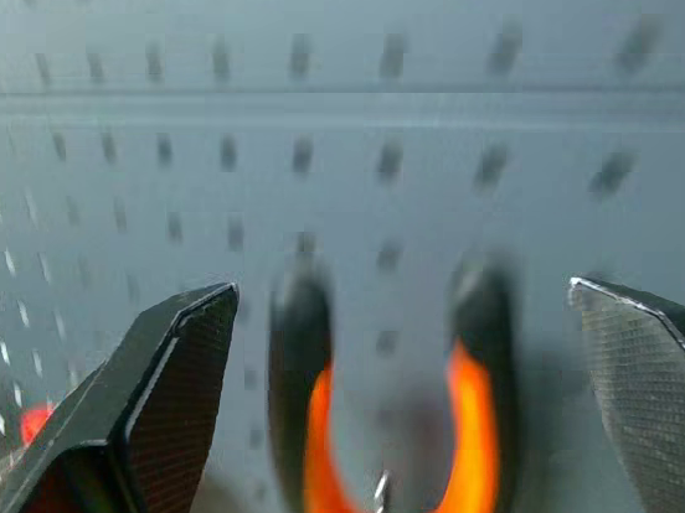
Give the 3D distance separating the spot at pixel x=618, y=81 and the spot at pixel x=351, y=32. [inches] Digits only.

2.3

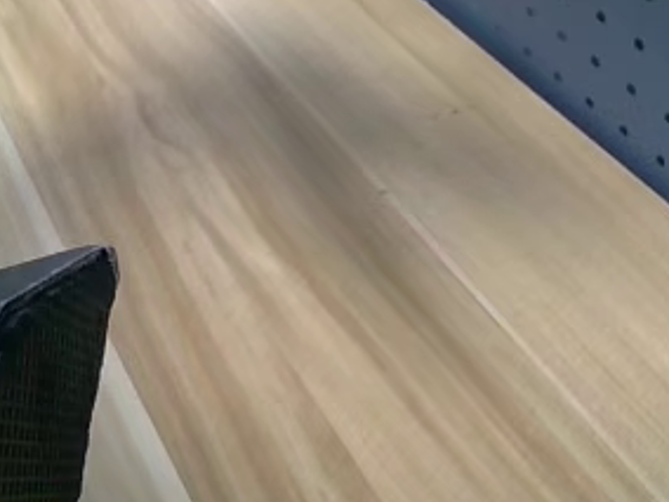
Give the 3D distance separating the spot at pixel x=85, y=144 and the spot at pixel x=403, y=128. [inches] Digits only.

6.2

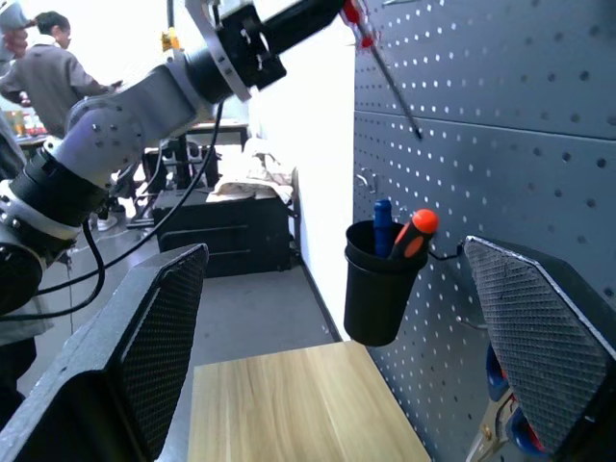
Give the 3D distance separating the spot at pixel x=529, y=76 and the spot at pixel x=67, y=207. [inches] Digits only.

13.8

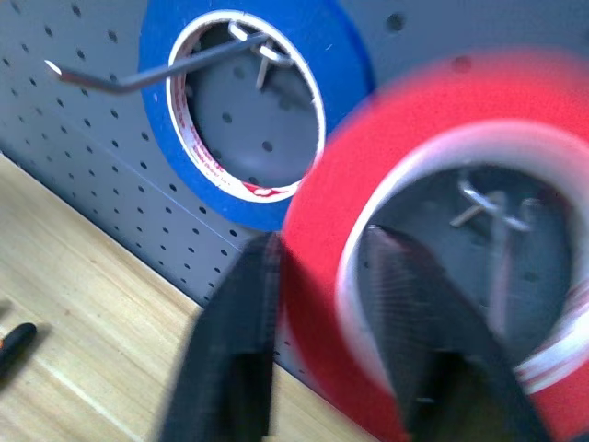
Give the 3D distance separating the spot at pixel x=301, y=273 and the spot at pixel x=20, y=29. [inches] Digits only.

8.8

